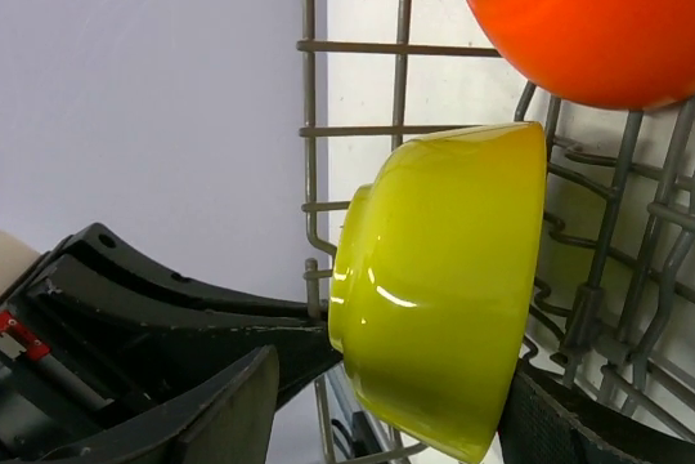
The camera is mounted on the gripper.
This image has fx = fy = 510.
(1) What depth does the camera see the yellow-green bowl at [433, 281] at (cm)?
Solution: Maybe 12.4 cm.
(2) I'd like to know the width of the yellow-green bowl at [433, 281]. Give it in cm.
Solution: Around 5.4 cm, I'd say.
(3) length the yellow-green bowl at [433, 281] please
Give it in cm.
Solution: 8.8 cm or so.
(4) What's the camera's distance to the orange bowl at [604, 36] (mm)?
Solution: 116 mm, roughly.
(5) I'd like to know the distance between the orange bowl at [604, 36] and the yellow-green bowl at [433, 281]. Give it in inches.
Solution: Approximately 2.7 in.
